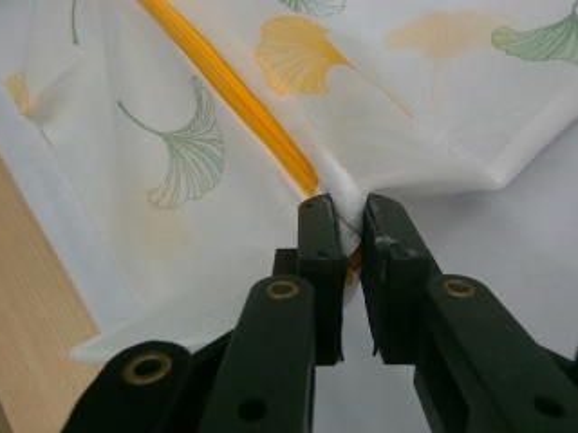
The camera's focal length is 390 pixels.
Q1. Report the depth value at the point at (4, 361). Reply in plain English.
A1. Somewhere near 0.214 m.

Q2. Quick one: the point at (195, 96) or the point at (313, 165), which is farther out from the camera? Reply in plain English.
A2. The point at (195, 96), I'd say.

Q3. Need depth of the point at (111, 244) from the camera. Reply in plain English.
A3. Maybe 0.197 m.

